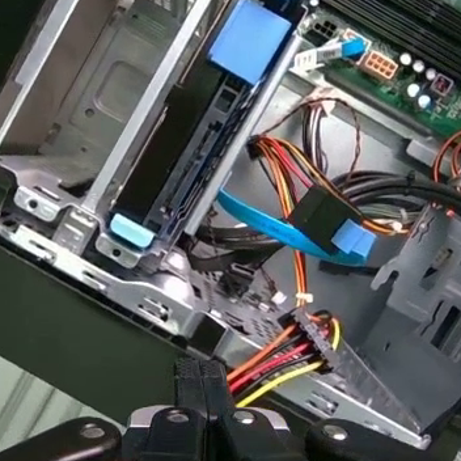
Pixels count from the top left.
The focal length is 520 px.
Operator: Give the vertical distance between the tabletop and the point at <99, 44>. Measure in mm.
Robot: 0 millimeters.
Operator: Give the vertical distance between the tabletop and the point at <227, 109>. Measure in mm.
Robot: 146 millimeters.
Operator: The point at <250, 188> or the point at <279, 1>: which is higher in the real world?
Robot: The point at <279, 1>.
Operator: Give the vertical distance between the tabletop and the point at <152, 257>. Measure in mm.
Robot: 149 millimeters.
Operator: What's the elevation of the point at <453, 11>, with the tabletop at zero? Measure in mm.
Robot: 18 millimeters.
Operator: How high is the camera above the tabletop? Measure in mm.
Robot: 348 millimeters.
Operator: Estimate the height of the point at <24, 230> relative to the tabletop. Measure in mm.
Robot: 167 millimeters.
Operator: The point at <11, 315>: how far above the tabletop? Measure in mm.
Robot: 172 millimeters.
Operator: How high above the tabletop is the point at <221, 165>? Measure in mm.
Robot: 145 millimeters.
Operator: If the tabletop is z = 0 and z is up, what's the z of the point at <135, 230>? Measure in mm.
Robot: 160 millimeters.
